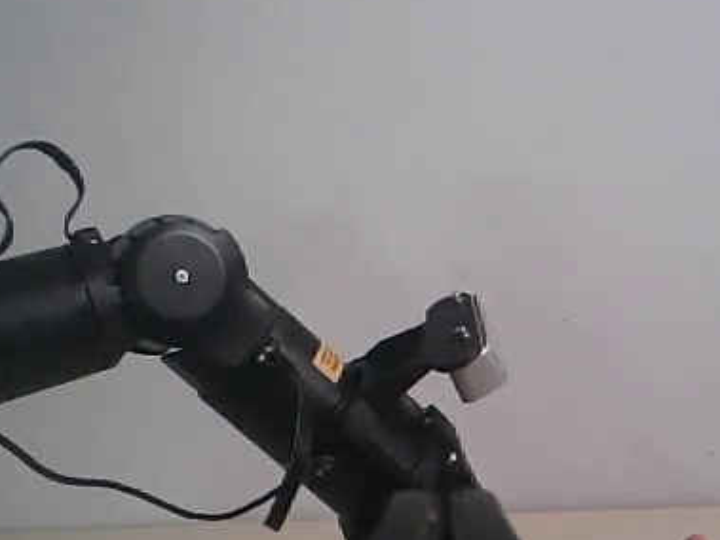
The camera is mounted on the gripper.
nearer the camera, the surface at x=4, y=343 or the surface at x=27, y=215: surface at x=4, y=343
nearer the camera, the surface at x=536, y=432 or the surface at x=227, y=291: surface at x=227, y=291
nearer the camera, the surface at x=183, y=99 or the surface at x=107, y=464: surface at x=183, y=99
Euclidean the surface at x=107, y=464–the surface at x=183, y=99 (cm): 33.7
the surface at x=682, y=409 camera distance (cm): 70.6
